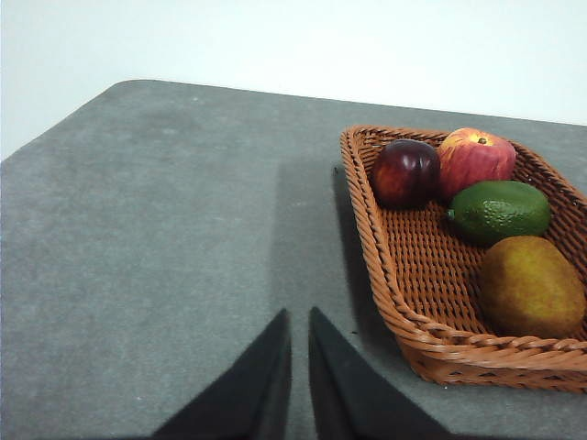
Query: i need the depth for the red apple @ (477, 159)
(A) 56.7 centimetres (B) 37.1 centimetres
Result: B
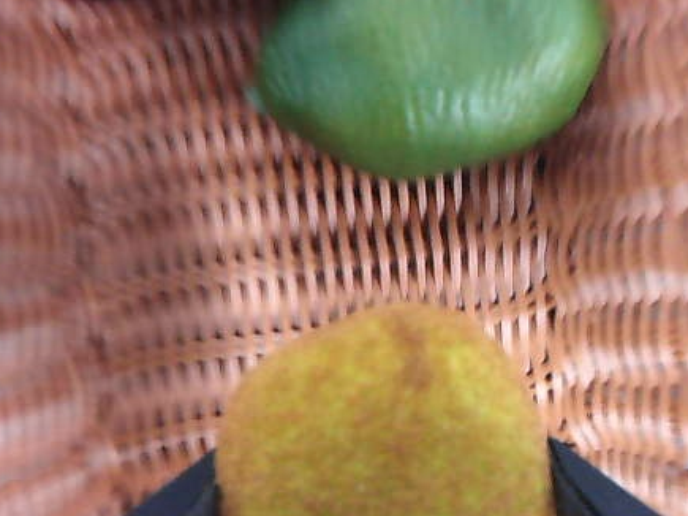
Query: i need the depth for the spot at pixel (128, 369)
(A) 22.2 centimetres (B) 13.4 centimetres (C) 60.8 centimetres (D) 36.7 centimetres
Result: A
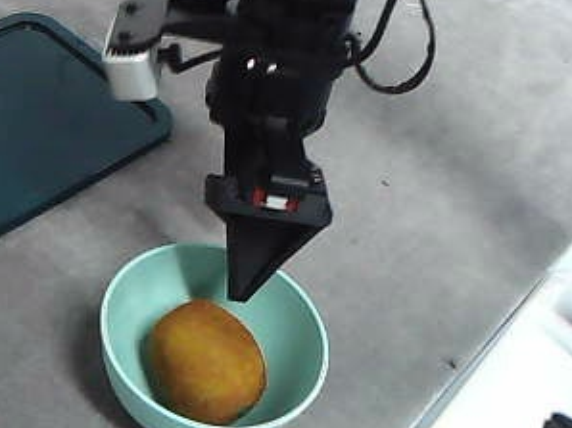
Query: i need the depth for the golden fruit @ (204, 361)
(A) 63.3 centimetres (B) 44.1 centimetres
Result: B
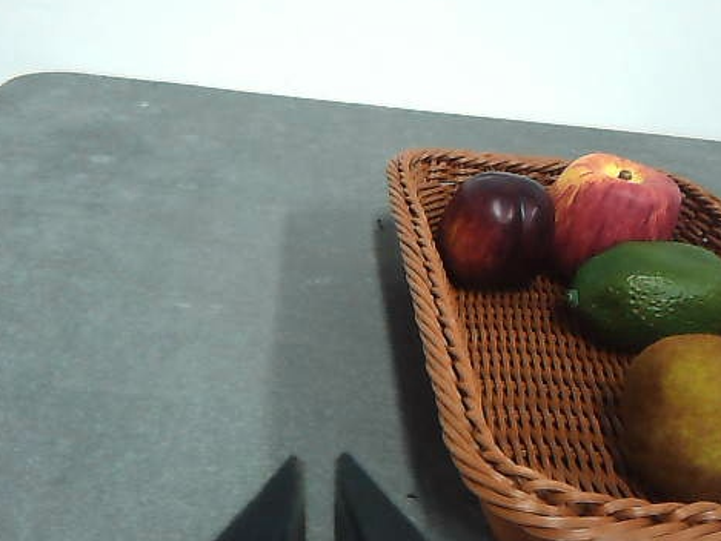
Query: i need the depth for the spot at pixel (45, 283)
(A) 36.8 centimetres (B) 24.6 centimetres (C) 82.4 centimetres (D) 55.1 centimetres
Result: A
